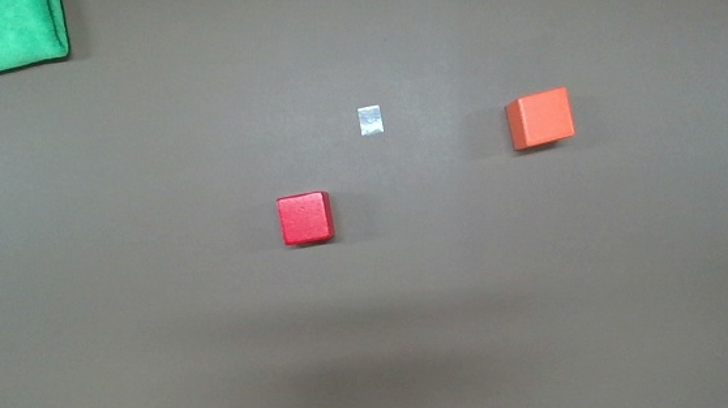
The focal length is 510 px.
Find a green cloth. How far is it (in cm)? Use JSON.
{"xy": [3, 8], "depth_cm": 51.6}
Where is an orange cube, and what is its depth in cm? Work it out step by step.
Location: (539, 116)
Edges: (511, 125), (570, 111)
Size in the image = sqrt((570 - 511)**2 + (125 - 111)**2) = 61 px
Physical size ~ 5.9 cm
Depth = focal length * physical size / size in the image = 510 * 5.9 / 61 = 49.3 cm
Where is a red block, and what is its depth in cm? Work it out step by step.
Location: (304, 214)
Edges: (281, 222), (331, 214)
Size in the image = sqrt((331 - 281)**2 + (222 - 214)**2) = 51 px
Physical size ~ 5.3 cm
Depth = focal length * physical size / size in the image = 510 * 5.3 / 51 = 53.0 cm
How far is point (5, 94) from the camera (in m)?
0.556
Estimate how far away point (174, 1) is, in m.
0.542
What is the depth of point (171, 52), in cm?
54.9
